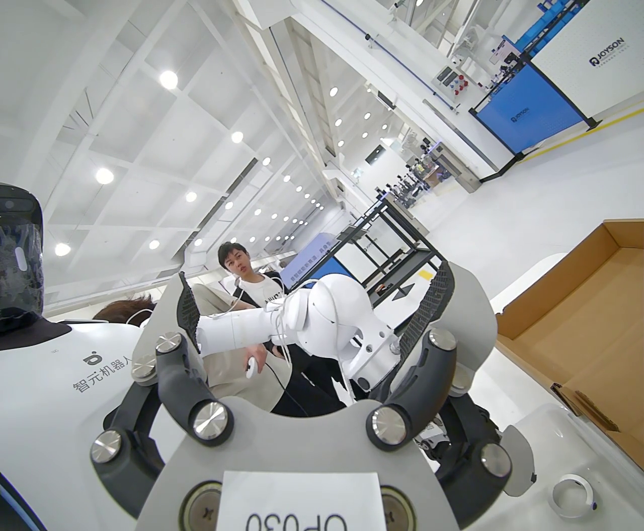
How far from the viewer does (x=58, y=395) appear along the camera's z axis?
0.861ft

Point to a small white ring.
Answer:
(557, 498)

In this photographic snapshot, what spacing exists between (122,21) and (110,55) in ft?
2.196

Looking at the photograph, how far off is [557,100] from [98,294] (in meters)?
6.996

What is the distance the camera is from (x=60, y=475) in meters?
0.219

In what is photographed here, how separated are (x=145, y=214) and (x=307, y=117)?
10.926ft

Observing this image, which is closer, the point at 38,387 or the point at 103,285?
the point at 38,387

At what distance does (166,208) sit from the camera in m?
4.032

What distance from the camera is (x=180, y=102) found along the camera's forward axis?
9.719 feet

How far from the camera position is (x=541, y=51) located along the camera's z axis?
212.9 cm

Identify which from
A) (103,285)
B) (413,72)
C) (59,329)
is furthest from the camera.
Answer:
(103,285)

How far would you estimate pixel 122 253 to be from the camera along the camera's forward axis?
400.8cm

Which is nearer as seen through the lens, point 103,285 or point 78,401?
point 78,401

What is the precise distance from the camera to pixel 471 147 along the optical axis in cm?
347.1

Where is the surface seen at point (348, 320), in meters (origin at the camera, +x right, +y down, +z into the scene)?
(0.041, 0.057, 0.272)

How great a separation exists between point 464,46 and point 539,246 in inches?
158.54

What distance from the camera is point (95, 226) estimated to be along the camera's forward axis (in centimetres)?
329.7

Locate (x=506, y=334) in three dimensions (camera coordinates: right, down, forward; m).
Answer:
(0.405, 0.129, 0.485)
